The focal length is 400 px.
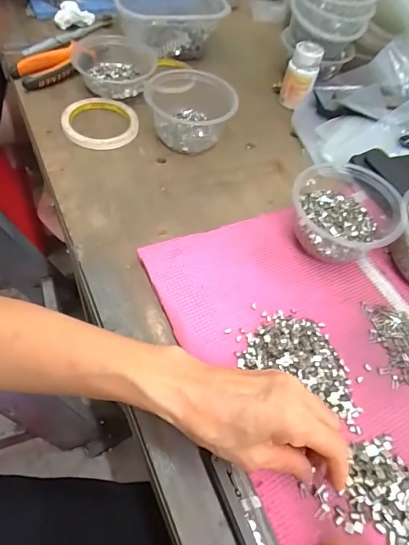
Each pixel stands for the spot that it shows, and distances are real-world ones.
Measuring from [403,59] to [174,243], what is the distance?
514 mm

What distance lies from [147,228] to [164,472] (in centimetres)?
24.9

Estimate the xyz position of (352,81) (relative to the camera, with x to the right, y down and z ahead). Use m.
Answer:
(0.236, -0.307, 0.639)

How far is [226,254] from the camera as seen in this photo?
42.7 centimetres

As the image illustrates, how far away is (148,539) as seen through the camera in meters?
0.493

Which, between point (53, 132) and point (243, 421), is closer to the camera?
point (243, 421)

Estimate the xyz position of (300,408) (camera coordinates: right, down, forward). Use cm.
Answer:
(6.4, 9.0, 26.4)

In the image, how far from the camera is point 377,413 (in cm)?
35.0

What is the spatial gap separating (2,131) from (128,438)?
769 millimetres

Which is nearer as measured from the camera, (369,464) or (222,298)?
(369,464)

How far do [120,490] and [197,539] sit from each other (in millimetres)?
254

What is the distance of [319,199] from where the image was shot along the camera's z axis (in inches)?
17.47

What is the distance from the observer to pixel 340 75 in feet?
2.074

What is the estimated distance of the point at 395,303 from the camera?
41.9cm

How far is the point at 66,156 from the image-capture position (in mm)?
494

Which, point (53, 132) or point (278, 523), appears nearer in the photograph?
point (278, 523)

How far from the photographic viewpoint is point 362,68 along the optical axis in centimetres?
62.3

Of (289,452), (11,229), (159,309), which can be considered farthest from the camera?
(11,229)

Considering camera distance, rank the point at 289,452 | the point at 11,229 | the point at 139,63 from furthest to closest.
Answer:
the point at 11,229
the point at 139,63
the point at 289,452

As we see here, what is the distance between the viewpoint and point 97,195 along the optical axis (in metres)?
0.470

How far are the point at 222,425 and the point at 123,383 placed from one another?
0.239ft

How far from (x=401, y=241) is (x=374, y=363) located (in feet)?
0.458

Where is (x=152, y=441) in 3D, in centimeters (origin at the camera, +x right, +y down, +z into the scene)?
(-4.3, 13.9, 32.7)
